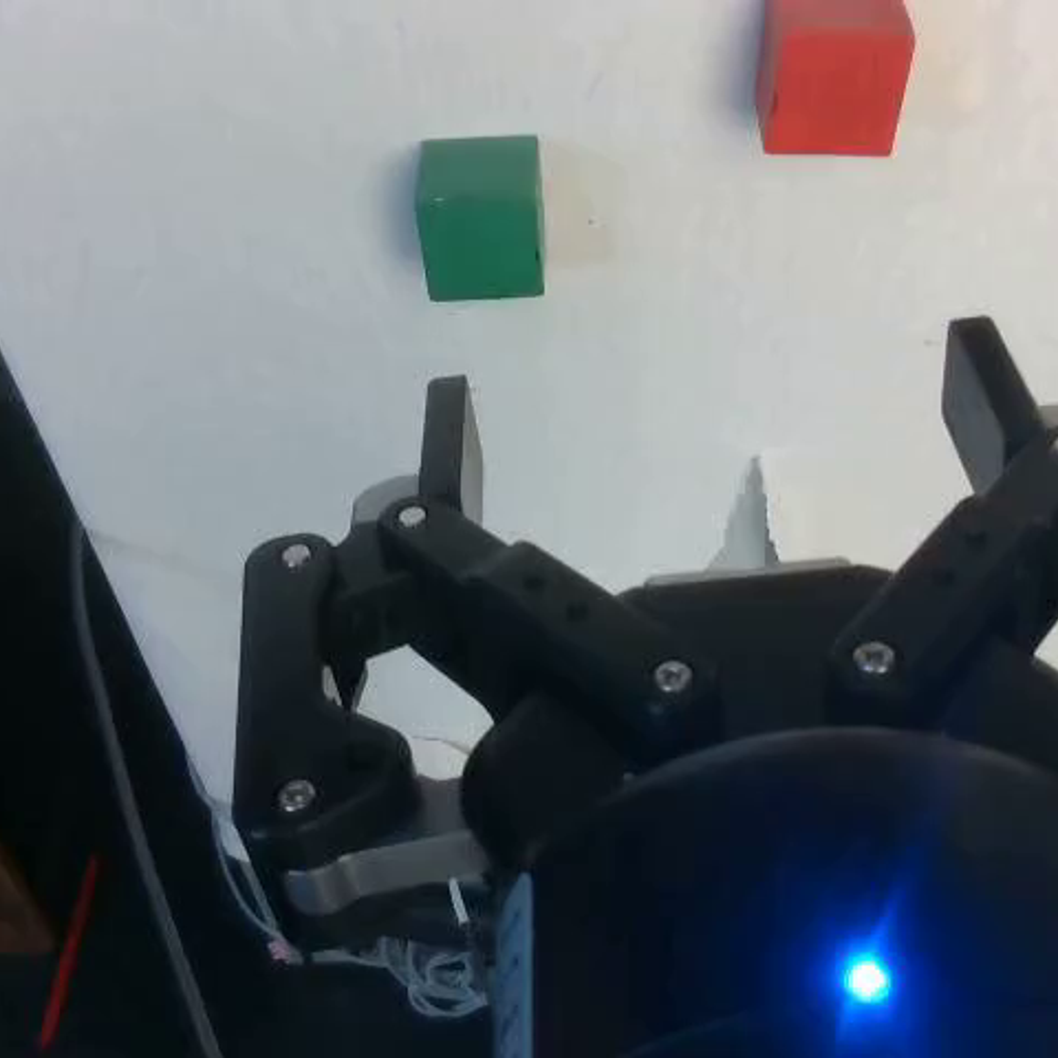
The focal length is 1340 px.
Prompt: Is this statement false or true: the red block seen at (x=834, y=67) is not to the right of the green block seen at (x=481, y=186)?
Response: false

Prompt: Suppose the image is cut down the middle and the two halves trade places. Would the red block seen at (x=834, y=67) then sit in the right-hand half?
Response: no

